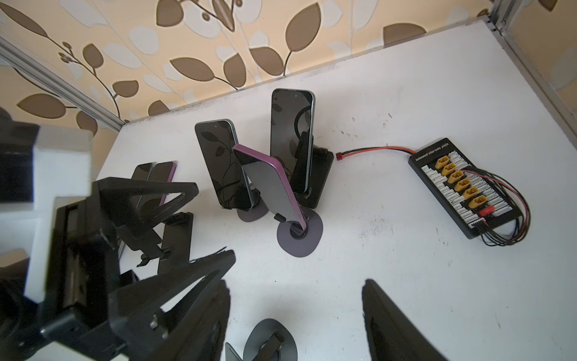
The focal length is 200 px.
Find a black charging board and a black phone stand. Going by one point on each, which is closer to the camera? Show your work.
Black charging board: pixel (463, 214), depth ≈ 28.6 cm
Black phone stand: pixel (321, 159), depth ≈ 40.9 cm
Compare the depths: 28.6 < 40.9
Closer: black charging board
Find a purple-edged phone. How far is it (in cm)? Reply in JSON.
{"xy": [263, 169], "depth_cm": 21.7}
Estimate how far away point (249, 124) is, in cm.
54.1
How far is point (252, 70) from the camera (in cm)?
57.8
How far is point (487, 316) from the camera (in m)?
0.247
